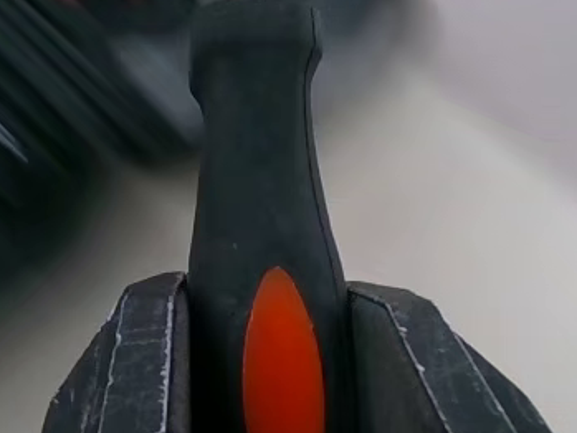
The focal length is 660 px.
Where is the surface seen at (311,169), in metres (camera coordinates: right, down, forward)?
(0.003, -0.007, 0.099)

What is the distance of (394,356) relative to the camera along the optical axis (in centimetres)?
7.5

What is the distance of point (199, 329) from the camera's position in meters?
0.088

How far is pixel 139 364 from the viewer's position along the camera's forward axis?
0.069 m

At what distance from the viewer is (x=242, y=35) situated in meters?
0.103

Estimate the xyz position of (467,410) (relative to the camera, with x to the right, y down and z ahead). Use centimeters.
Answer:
(1.8, 1.9, 6.5)

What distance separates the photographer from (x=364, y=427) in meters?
0.082

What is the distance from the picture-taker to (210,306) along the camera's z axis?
0.089 metres

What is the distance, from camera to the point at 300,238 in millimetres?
92

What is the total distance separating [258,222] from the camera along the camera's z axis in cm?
9.2

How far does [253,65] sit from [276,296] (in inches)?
1.45

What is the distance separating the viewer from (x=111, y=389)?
0.210 ft

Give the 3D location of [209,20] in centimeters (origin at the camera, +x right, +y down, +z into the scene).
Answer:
(-1.3, -3.1, 10.6)
